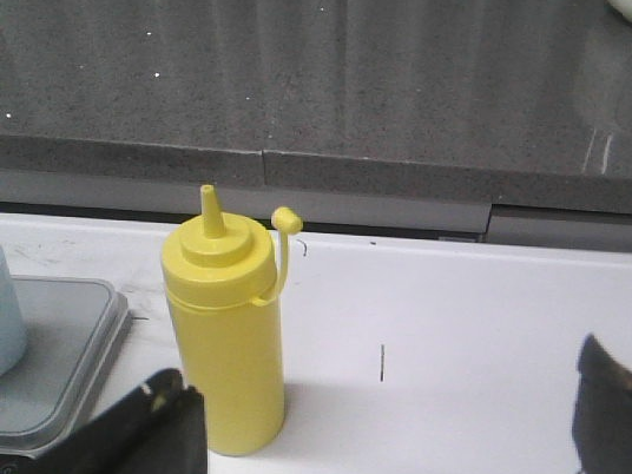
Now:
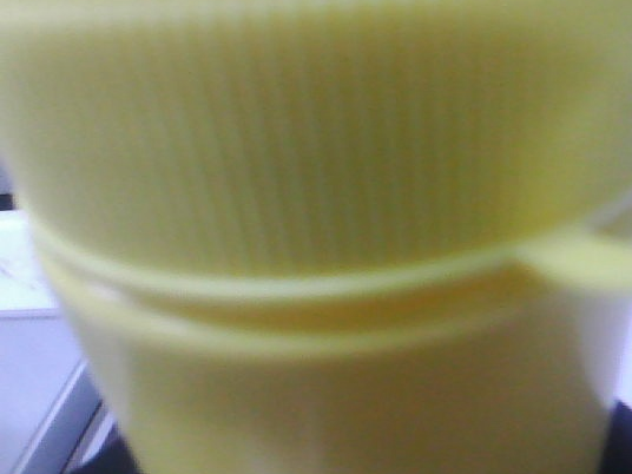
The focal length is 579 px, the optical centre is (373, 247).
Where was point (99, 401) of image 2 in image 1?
[109, 319]
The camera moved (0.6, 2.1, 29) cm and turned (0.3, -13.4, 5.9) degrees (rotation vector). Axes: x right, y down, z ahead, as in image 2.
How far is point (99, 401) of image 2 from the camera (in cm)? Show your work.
Same point in image 1: (109, 319)
Lens distortion: small
Without the rotation = (109, 319) rotated by (-0.3, 13.4, -5.9) degrees = (267, 335)
Disparity in x = 267 - 99 = 168 px
Pixels from centre = 267 - 373 = -106 px
Depth = (focal length * move right - pixels from centre * move ahead) / disparity = (579 * 0.6 - (-106) * 29) / 168 = (347.4 - (-3074)) / 168 = 3421.4 / 168 = 20.4 cm
